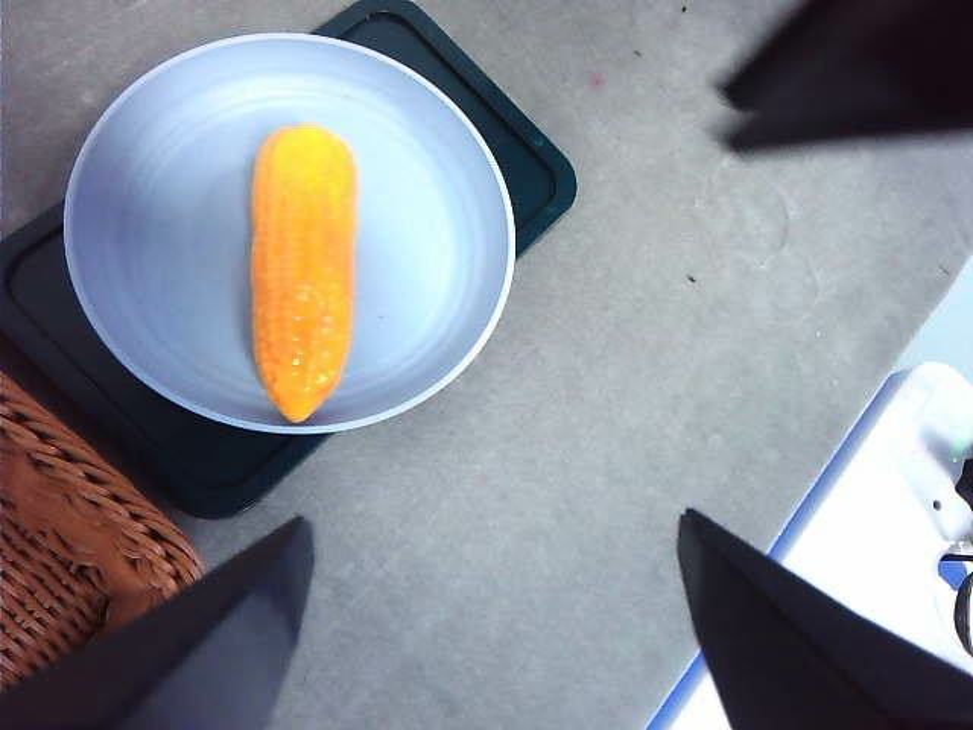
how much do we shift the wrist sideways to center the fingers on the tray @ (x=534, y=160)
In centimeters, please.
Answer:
right by 2.0
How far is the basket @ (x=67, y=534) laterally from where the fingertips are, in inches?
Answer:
left by 6.5
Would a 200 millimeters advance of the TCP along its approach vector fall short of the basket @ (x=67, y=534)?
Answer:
No.
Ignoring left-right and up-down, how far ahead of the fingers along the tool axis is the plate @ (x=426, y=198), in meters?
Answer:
0.269
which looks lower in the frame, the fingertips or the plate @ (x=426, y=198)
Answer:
The fingertips.
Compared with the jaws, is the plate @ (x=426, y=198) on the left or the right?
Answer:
left
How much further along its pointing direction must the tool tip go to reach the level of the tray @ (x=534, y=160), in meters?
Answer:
0.305
